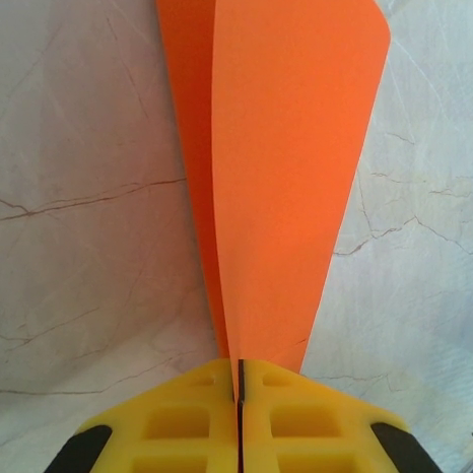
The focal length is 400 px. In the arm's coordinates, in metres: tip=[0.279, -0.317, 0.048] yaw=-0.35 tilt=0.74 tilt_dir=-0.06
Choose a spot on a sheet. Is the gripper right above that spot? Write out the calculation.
Sheet: at (282, 179)
Spot straight below the gripper: (170, 333)
Error right in the image ≈ 0.042 m
Error up in the image ≈ 0.041 m
Image right, in the arm's axes = (cos(yaw), sin(yaw)) = (cos(-0.35), sin(-0.35)) = (0.939, -0.343)
Image up, in the arm's axes = (-sin(yaw), cos(yaw)) = (0.343, 0.939)
Move = error right · image right + error up · image up = 0.042 · (0.939, -0.343) + 0.041 · (0.343, 0.939) = (0.054, 0.024) m
Target = tip + move = (0.279, -0.317) + (0.054, 0.024) = (0.333, -0.293) m
Length of the move = √(0.054² + 0.024²) = 0.059 m
Lined up (within 0.02 m)? 0.059 ≥ 0.02, so no
